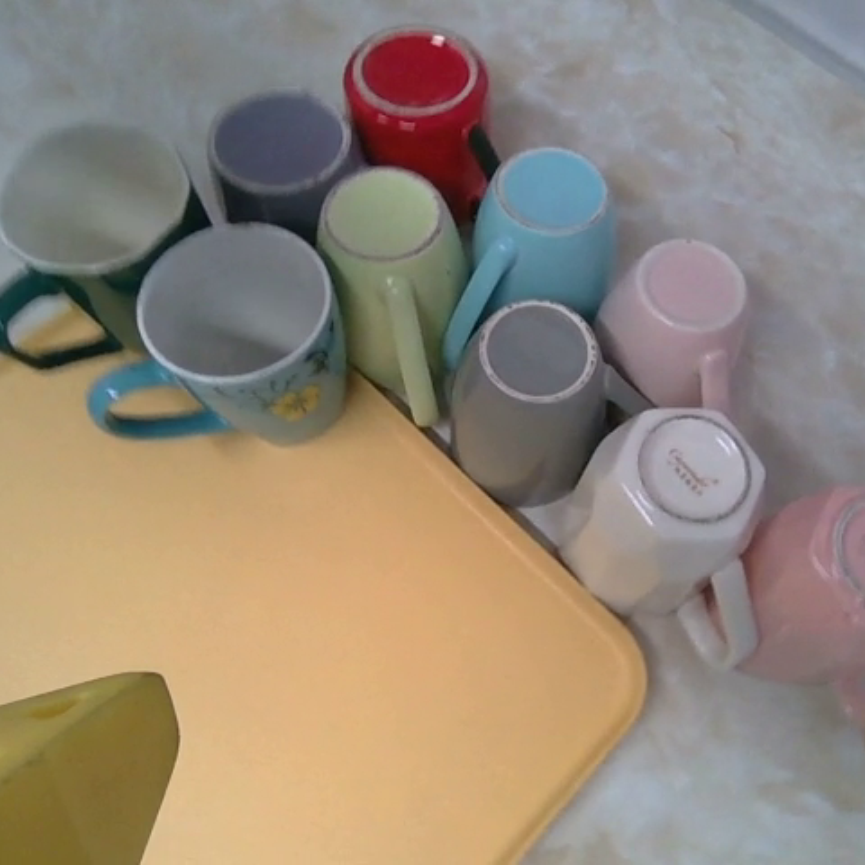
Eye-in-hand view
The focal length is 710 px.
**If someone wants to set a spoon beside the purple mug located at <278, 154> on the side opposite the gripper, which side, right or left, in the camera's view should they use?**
left

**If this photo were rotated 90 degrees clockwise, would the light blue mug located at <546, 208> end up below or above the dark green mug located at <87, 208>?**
below

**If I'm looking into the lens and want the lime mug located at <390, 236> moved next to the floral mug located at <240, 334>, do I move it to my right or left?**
right

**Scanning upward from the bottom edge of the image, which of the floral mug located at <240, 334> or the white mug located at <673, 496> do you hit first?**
the white mug

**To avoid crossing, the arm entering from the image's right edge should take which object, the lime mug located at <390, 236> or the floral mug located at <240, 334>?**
the lime mug

